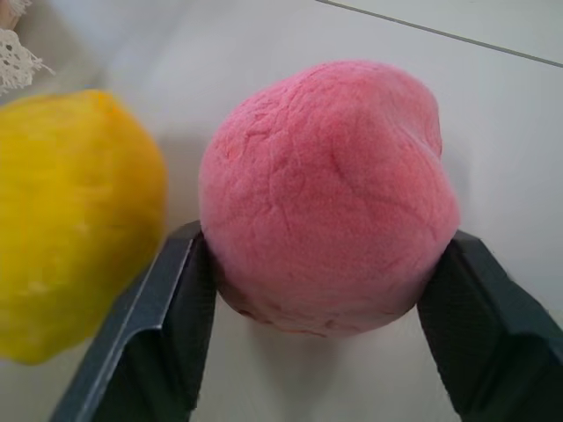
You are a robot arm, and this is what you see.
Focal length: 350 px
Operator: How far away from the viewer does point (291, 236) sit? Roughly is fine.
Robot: Around 7 cm
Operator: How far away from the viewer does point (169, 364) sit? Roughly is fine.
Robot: Around 6 cm
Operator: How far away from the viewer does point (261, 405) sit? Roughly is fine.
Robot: Around 10 cm
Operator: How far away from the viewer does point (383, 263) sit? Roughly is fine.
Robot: Around 7 cm
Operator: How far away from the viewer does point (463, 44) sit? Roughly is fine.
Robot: Around 16 cm
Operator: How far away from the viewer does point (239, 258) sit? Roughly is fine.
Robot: Around 7 cm
